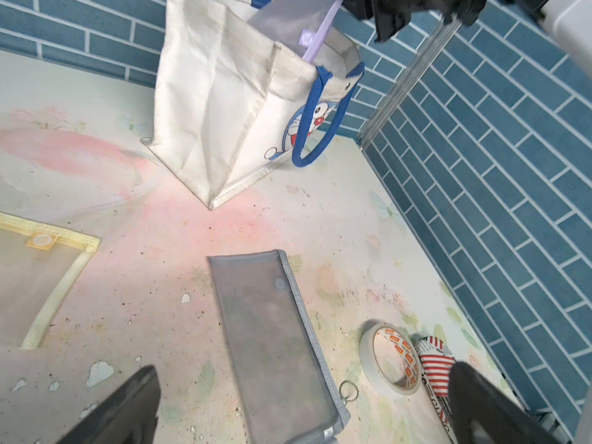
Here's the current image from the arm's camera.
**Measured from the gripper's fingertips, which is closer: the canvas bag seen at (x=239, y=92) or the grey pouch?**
the grey pouch

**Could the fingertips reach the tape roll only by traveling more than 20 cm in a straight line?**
yes

